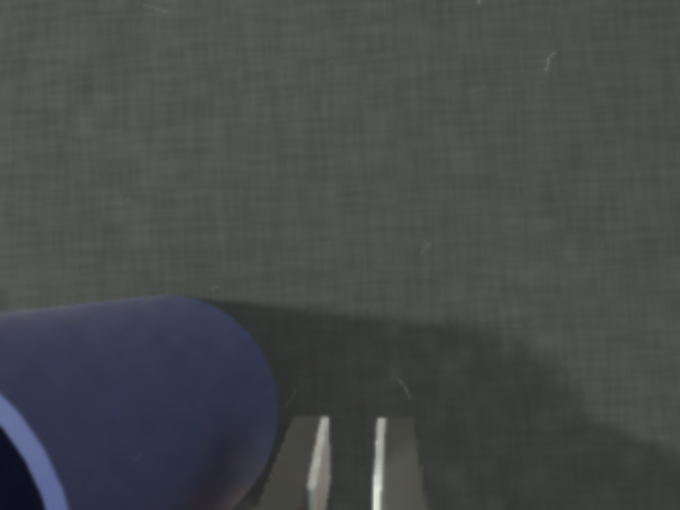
> i need the depth for the mug at column 96, row 445
(in m)
0.105
> Quick sanity check: the spot at column 511, row 500 more than 0.3m out from the camera?
No.
> What's the as-the-crow-flies distance from the spot at column 376, row 247 to the mug at column 96, row 445 (m)?
0.104
> Find out if the spot at column 376, row 247 is farther than 0.4m from the camera
No.
> Looking at this photo, what's the depth of the spot at column 284, row 278 (m)?
0.196
> If I'm looking through this camera, how far away is the spot at column 644, row 362 (m)?
0.179
> distance camera the spot at column 215, row 139
(in m)
0.200
